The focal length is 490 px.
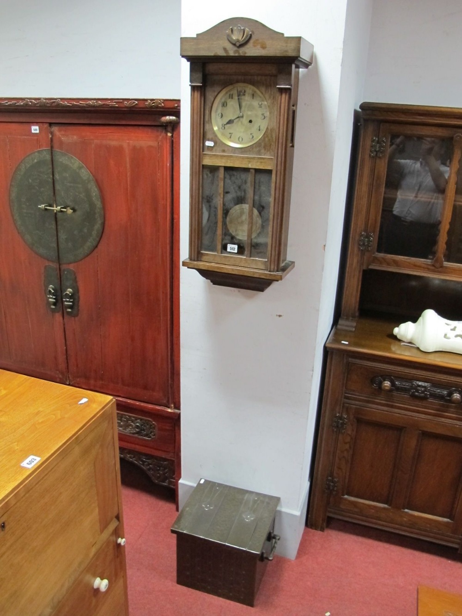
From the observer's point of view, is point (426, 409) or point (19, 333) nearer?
point (426, 409)

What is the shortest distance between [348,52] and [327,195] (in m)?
0.42

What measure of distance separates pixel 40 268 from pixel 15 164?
41 cm

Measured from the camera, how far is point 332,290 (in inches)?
72.6

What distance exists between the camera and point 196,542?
5.51 feet

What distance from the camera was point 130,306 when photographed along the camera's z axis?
6.33ft

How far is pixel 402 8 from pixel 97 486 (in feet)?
6.25

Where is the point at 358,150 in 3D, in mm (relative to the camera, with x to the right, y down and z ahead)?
(467, -578, 1780)

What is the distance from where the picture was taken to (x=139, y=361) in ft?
6.52

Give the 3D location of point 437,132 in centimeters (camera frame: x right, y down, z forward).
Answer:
(72, -61, 168)

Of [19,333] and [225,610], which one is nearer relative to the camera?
[225,610]

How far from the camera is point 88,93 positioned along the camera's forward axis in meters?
2.11

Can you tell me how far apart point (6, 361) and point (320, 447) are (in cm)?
144

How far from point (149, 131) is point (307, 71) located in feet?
1.97

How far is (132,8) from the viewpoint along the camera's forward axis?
6.41ft

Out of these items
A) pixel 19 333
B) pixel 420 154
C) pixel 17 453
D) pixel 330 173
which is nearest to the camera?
pixel 17 453

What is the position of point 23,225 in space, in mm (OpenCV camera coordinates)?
(-835, -332, 1949)

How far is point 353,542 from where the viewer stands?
198 centimetres

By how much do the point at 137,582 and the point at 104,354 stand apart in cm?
87

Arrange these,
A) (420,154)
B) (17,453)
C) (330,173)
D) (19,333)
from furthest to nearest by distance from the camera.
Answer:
1. (19,333)
2. (420,154)
3. (330,173)
4. (17,453)

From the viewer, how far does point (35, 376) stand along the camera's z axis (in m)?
2.20

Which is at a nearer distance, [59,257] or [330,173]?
[330,173]

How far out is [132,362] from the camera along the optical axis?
6.56ft
